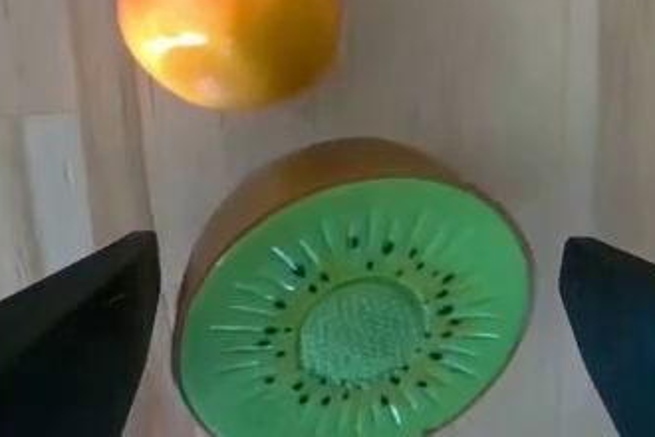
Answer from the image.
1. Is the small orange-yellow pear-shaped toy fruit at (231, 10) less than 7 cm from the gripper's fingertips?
yes
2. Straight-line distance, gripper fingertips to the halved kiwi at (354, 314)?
26 mm
